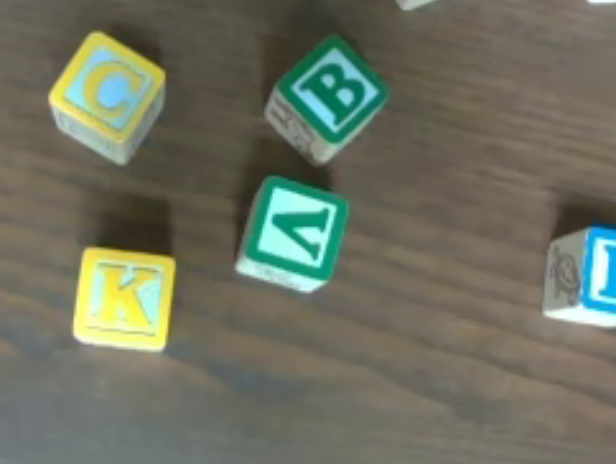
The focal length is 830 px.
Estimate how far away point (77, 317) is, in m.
0.27
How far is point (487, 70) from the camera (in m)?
0.33
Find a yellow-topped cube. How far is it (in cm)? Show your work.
Position in the image: (126, 284)
Endpoints: (118, 348), (130, 254)
Span in the image = √((130 − 118)² + (348 − 254)²) = 95 px
Real span ≈ 3.1 cm
Depth = focal length × real span / span in the image = 830 × 3.1 / 95 = 27.1 cm
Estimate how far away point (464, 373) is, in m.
0.31
